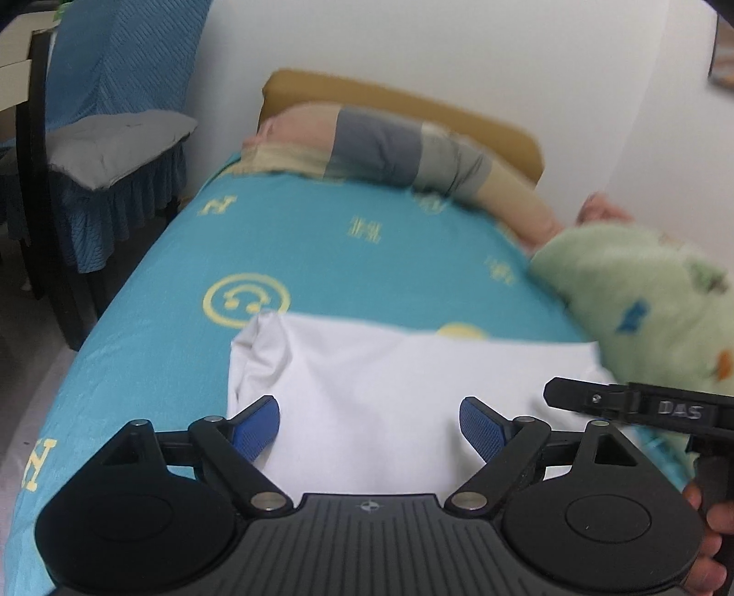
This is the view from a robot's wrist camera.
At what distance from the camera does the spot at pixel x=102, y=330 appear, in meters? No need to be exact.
Approx. 0.23 m
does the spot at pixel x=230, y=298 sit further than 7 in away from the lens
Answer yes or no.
Yes
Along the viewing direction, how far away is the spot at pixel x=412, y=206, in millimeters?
Approx. 562 mm
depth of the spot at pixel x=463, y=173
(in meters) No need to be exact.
Approx. 0.62 m
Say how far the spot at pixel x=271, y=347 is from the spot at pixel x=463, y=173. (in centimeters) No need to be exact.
Approx. 57 cm
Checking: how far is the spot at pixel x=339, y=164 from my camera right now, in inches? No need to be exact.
Approx. 22 in
